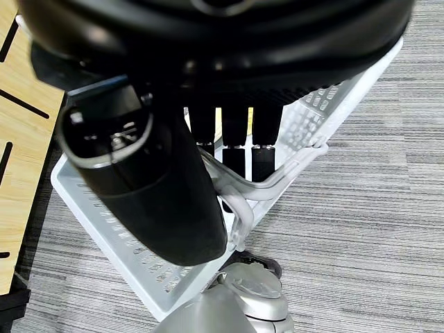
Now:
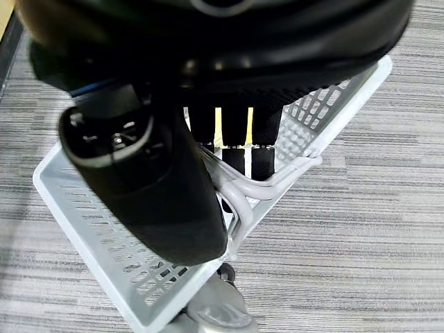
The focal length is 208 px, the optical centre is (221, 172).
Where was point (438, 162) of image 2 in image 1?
out of view
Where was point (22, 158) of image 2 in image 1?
hidden
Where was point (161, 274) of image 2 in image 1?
hidden
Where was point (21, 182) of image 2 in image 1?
hidden
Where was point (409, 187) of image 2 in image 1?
out of view
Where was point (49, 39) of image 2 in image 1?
on the gripper
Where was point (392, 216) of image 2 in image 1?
out of view
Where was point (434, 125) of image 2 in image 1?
out of view
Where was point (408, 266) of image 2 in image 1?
out of view
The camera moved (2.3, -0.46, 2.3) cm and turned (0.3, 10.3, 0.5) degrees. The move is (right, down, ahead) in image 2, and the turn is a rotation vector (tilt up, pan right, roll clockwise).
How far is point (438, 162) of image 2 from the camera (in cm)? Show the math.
In image 1: out of view, so can't triangulate
Depth ≈ 62.0 cm
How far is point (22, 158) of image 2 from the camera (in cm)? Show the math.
In image 1: hidden, so can't triangulate
Depth ≈ 64.5 cm
